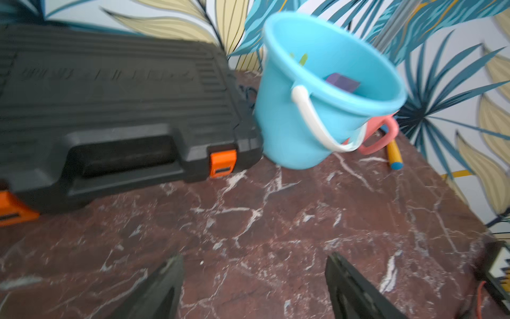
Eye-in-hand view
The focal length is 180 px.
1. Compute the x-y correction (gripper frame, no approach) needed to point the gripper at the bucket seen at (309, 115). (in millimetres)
It's 62 mm right and 37 mm up in the gripper's frame.
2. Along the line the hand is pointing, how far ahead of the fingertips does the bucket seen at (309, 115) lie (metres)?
About 0.139 m.
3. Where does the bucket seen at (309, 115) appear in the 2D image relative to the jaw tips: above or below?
The bucket seen at (309, 115) appears above the jaw tips in the 2D image.
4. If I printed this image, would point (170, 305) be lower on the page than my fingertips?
Yes.
